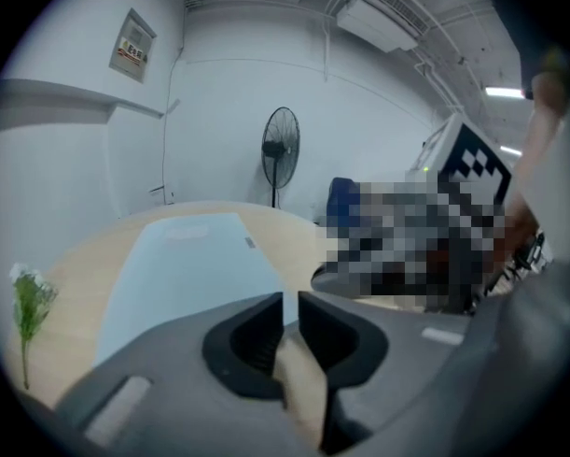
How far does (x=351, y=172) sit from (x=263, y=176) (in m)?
1.192

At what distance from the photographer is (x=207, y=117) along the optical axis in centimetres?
111.5

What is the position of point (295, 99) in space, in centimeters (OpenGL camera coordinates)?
(11.4, 141.0, -121.0)

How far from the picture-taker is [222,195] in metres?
1.548

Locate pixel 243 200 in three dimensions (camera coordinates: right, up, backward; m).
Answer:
(-0.502, 0.335, -1.629)

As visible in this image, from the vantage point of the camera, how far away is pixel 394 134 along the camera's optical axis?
1.593 metres

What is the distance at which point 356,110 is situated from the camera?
4.480ft

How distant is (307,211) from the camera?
190.2 cm

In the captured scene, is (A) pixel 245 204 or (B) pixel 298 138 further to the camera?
(B) pixel 298 138

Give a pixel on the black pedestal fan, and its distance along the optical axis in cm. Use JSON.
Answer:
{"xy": [280, 154], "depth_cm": 126.0}

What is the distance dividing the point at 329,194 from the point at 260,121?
108.5cm

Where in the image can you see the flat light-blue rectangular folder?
[182, 266]

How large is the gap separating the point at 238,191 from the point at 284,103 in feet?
3.654

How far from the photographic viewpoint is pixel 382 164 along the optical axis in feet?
5.887

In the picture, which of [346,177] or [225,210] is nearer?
[225,210]

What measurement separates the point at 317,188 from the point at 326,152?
0.463 meters

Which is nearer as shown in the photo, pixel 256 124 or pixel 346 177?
pixel 256 124

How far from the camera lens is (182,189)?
1.387 metres

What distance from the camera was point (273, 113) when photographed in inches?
40.21
